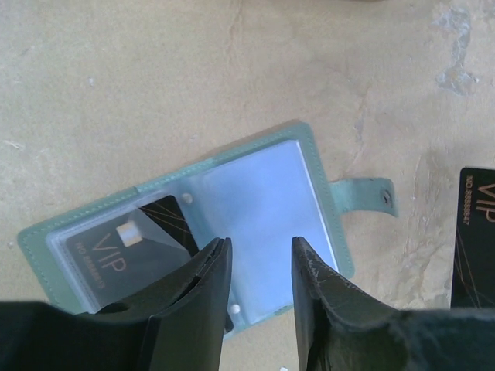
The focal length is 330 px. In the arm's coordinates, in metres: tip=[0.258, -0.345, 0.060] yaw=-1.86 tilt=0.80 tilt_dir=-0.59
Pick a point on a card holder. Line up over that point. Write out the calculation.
Card holder: at (255, 196)
Going straight down, the gripper lands at: (244, 228)
Gap right in the picture ≈ 0.006 m
Gap up in the picture ≈ 0.018 m
Picture right, in the arm's axes = (cos(yaw), sin(yaw)) = (cos(-1.86), sin(-1.86)) = (-0.285, -0.958)
Picture up, in the arm's axes = (-sin(yaw), cos(yaw)) = (0.958, -0.285)
Move = gap right · picture right + gap up · picture up = 0.006 · (-0.285, -0.958) + 0.018 · (0.958, -0.285) = (0.016, -0.011) m
Goal = tip + move = (0.258, -0.345) + (0.016, -0.011) = (0.274, -0.356) m
Distance to move = √(0.016² + (-0.011)²) = 0.019 m
Lined up to begin with (within 0.02 m)? 0.019 < 0.02, so yes
